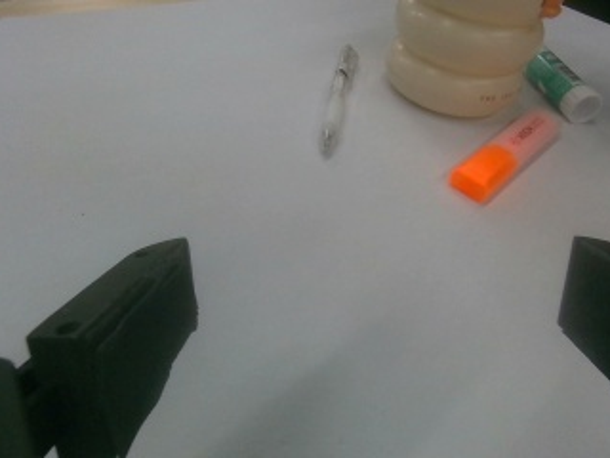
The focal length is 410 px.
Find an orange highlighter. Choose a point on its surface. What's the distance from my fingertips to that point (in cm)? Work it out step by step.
Where the fingertips would meet: at (375, 252), depth ≈ 11.2 cm
Orange highlighter: at (485, 172), depth ≈ 23.2 cm
Forward = object depth - fingertip depth = 23.2 - 11.2 = 12.0 cm
Right of the fingertips ≈ 7.3 cm
Down from the fingertips ≈ -3.8 cm
Total distance = √(forward² + right² + down²) = √(12.0² + 7.3² + (-3.8)²) = 14.6 cm
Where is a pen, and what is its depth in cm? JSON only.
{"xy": [347, 62], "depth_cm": 32.9}
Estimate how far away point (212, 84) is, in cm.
28.2
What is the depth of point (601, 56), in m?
0.427
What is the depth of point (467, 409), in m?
0.149
